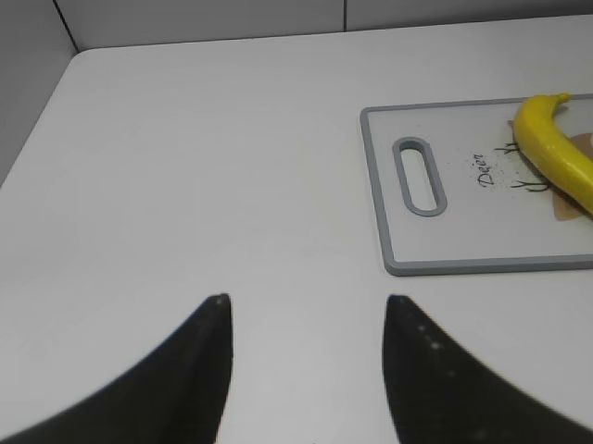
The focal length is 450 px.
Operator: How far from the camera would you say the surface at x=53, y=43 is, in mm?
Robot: Estimated at 620 millimeters.
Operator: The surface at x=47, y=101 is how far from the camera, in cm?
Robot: 59.7 centimeters or so.
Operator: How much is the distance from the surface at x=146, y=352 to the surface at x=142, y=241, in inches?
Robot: Around 4.4 inches, point to point.
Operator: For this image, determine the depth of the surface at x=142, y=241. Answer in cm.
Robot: It's roughly 43.2 centimeters from the lens.
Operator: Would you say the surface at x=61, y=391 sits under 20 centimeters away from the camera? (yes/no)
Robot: no
